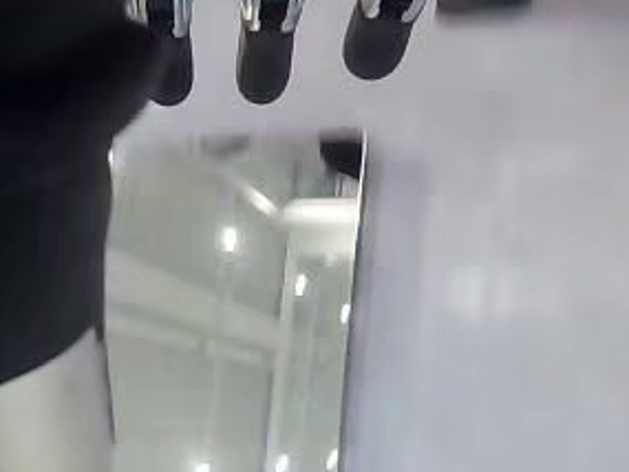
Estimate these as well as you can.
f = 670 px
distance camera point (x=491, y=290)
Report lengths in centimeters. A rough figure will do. The range from the camera to point (x=491, y=290) is 43 cm.
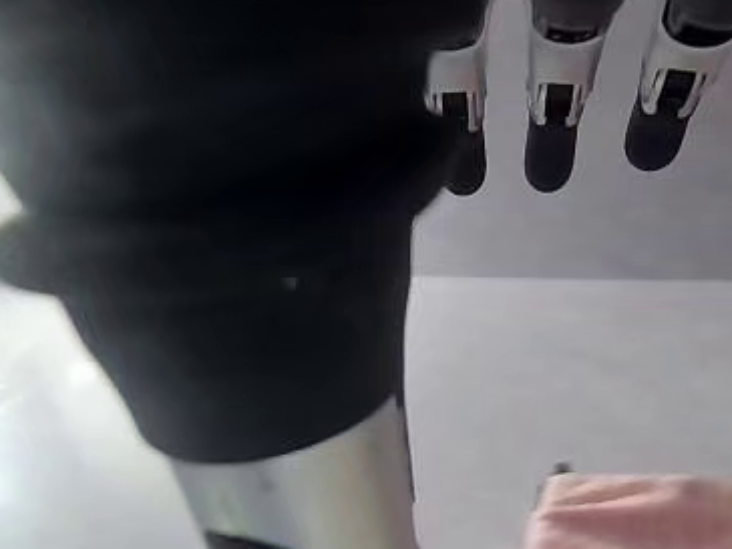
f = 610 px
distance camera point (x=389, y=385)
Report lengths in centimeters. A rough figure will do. The range from the camera to point (x=389, y=385) is 7 cm.
